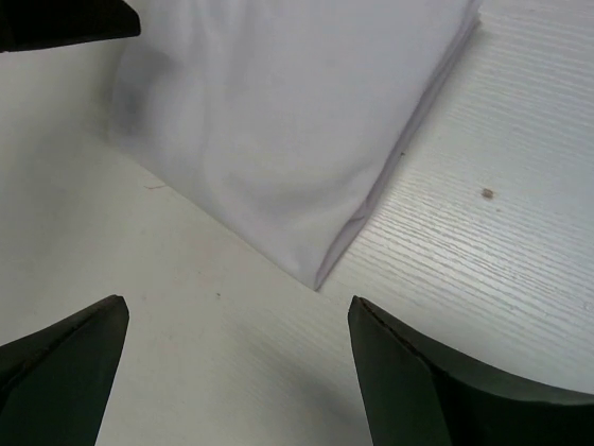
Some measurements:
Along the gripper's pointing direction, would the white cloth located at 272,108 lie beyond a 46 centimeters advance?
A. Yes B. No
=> B
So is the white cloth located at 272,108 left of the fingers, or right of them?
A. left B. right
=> B
